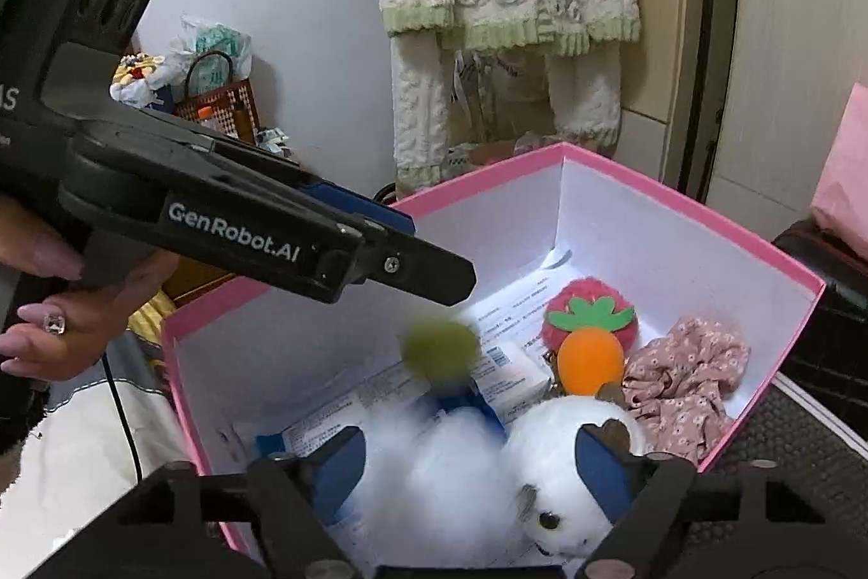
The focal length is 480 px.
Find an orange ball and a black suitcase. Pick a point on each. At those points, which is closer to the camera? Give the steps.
Orange ball: at (590, 359), depth ≈ 24.6 cm
Black suitcase: at (862, 348), depth ≈ 55.7 cm
Depths: 24.6 < 55.7
Answer: orange ball
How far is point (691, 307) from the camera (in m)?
0.28
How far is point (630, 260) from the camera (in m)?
0.31
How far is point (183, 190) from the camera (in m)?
0.09
